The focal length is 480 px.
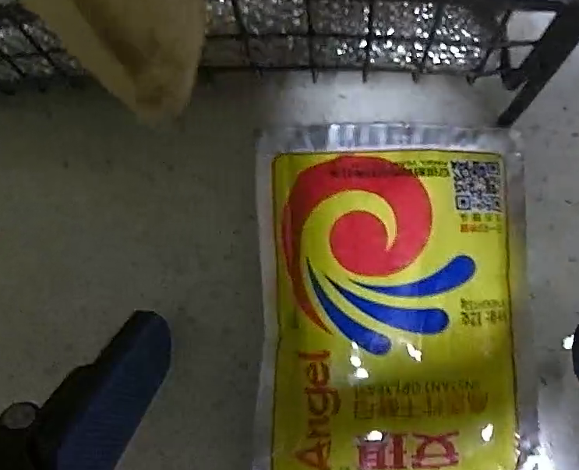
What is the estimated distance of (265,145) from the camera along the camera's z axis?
112 millimetres

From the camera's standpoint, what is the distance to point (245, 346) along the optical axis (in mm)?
106

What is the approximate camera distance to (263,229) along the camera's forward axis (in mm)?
109

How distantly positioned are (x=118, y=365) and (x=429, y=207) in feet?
0.25

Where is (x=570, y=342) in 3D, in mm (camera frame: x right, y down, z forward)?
(66, 28, 98)

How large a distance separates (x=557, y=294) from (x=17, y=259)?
0.451 ft

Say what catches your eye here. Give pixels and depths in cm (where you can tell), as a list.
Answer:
- yellow Angel yeast packet (393, 322): 10.4 cm
- black wire rack (330, 26)

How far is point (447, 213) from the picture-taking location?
106mm

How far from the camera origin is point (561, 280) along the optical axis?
0.329 feet

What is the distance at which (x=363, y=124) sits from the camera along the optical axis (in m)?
0.11

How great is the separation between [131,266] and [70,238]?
0.02m

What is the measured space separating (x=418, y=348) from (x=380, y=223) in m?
0.03

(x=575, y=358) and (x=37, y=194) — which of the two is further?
(x=37, y=194)

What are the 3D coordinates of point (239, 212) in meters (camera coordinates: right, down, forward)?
(-0.012, -0.005, 0.110)

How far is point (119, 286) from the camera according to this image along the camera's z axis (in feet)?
0.36

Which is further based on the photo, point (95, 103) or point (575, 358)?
point (95, 103)

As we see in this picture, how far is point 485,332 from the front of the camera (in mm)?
101
